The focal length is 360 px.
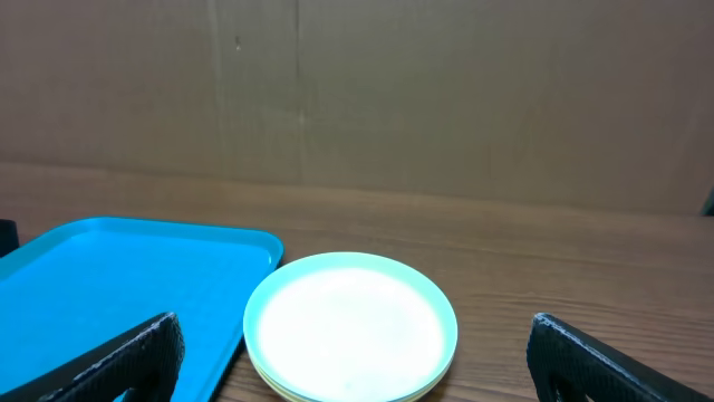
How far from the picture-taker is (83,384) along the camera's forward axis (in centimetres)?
6.1

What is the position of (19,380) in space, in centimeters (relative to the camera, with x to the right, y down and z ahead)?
(-25.6, 13.8, 27.6)

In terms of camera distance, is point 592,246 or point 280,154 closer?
point 592,246

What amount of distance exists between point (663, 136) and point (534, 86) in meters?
0.21

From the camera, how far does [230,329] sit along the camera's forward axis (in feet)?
1.09

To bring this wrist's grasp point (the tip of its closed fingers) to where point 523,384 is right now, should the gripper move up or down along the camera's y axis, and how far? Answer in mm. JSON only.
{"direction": "down", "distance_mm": 115}

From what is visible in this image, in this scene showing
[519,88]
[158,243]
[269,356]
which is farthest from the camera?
[519,88]

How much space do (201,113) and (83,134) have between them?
0.837 ft

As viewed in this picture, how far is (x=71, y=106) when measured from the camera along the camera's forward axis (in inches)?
26.05

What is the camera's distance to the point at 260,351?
0.29 meters

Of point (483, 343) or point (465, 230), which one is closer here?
point (483, 343)

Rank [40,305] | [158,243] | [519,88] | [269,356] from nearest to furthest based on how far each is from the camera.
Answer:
1. [269,356]
2. [40,305]
3. [158,243]
4. [519,88]

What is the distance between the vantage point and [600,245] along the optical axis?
1.632 feet

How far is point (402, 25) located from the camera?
1.746ft

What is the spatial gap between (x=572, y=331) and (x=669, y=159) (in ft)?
2.18

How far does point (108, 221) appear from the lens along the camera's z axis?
0.48 m

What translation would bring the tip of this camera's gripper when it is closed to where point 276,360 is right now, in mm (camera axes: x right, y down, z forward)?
(-63, 95, 197)

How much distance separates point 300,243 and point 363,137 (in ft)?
0.75

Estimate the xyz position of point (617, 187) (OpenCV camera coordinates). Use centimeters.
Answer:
(43.3, -2.1, 58.9)

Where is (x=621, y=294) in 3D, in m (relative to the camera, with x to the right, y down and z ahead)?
(0.301, 0.106, 0.402)

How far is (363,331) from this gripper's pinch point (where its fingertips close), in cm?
25.0

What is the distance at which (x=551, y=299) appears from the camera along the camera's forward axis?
1.279 feet

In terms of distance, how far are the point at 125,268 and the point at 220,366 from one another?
0.20 m

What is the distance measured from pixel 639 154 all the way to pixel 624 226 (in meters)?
0.12

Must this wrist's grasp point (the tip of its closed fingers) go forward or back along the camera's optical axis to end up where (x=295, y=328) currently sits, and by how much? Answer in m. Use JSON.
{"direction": "forward", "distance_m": 0.233}

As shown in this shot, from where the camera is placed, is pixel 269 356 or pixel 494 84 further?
pixel 494 84

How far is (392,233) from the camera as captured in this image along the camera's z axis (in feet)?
1.66
